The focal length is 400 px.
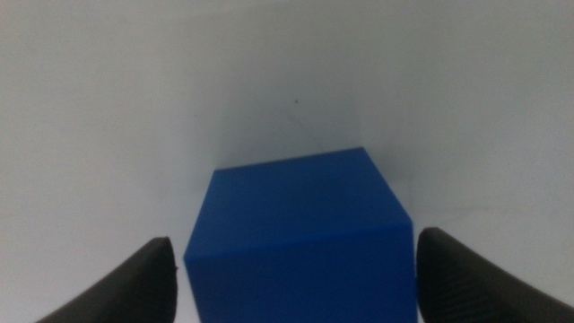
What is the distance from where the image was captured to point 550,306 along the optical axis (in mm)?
76

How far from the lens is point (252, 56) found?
0.414ft

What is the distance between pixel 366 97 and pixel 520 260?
87mm

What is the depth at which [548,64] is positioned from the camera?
130 mm

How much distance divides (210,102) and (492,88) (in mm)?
91

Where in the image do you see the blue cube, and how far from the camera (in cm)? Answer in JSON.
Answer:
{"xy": [300, 234], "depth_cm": 9.2}

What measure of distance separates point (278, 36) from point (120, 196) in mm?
76

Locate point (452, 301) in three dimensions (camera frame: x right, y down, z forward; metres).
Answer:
(0.039, 0.033, 0.098)

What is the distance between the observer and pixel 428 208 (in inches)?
5.71

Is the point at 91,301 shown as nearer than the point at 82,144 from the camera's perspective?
Yes

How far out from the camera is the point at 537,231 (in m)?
0.149

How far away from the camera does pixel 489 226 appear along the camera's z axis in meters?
0.148

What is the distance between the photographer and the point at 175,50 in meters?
0.125

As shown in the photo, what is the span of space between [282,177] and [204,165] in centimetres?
2.9

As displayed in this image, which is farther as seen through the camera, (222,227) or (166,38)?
(166,38)

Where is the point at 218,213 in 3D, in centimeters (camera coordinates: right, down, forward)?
(-1.9, 1.3, 10.6)

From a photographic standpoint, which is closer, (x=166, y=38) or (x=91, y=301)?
(x=91, y=301)

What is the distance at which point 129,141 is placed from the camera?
0.437ft
